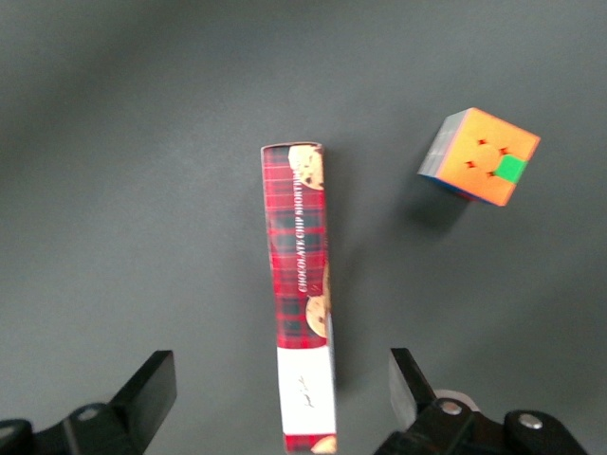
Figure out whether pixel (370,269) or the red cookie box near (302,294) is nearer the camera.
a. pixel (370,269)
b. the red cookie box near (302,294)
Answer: b
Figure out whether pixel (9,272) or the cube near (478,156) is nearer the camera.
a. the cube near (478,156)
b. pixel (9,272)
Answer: a
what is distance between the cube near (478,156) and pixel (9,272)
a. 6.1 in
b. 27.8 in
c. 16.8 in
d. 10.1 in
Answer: c
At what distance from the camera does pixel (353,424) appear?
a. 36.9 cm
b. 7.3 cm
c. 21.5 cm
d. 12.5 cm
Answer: a
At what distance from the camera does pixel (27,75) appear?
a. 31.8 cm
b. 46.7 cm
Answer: a
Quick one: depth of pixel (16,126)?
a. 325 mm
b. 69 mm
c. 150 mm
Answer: a
